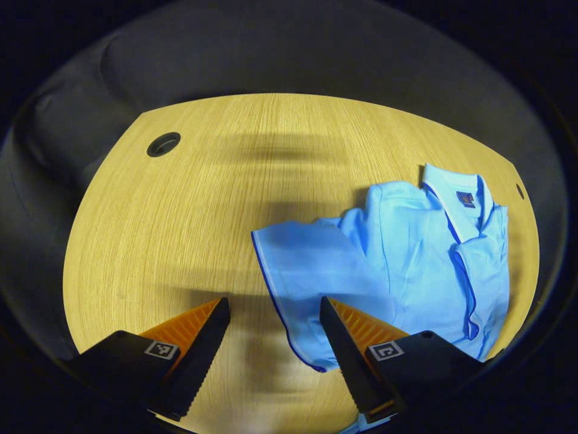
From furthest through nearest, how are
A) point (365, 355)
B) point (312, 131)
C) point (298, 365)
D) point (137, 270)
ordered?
point (312, 131) > point (137, 270) > point (298, 365) > point (365, 355)

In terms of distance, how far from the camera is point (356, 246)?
0.17 meters

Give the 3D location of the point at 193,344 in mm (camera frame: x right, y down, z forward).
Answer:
(-50, 77, 71)

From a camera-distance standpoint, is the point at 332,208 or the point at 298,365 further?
the point at 332,208

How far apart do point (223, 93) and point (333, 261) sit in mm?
353

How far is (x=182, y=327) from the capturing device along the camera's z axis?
0.09 meters

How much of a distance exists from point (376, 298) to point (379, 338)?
77 mm

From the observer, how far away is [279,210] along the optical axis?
194 mm

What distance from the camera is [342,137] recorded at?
9.59 inches

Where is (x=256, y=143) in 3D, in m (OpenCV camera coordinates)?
(-0.042, -0.111, 0.235)

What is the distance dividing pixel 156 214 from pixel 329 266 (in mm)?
200

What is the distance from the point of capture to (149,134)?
251 millimetres

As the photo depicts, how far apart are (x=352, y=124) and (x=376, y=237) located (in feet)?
0.67

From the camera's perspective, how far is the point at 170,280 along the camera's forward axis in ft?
0.52

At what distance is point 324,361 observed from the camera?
0.12 metres

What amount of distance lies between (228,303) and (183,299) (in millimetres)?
48

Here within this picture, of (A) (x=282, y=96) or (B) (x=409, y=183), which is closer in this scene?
(B) (x=409, y=183)

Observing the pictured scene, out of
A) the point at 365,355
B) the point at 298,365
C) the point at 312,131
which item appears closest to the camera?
the point at 365,355

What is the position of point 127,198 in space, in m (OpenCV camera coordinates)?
(-0.222, -0.032, 0.197)

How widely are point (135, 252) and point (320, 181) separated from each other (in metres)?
0.23

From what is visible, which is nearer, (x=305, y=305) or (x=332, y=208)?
(x=305, y=305)

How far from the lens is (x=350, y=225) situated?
0.18 m

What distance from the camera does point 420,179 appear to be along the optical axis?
0.715ft
